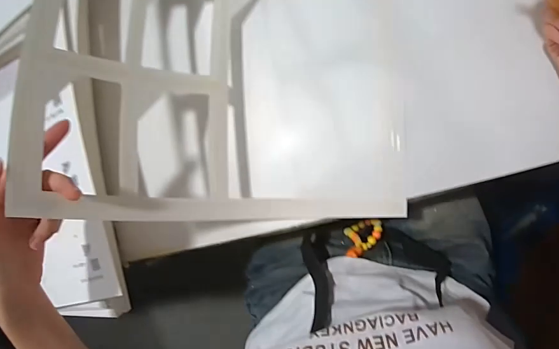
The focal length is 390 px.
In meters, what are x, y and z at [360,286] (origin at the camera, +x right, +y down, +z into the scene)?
(0.085, 0.120, 0.398)

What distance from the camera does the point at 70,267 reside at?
37.2 centimetres

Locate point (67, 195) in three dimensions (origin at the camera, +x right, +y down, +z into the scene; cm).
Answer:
(-15.4, 1.5, 25.1)

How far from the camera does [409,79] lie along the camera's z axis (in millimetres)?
360

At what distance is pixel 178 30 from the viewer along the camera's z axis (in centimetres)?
42.1

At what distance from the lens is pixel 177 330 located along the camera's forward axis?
1351 millimetres

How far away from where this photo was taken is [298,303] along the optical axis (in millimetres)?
423

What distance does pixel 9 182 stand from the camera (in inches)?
9.20

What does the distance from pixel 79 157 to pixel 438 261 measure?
0.39m

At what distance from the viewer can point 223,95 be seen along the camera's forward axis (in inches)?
14.77

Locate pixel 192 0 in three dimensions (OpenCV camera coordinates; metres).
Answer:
(-0.105, -0.203, 0.417)

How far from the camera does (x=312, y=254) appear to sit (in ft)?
1.38

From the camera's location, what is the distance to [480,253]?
1.369ft
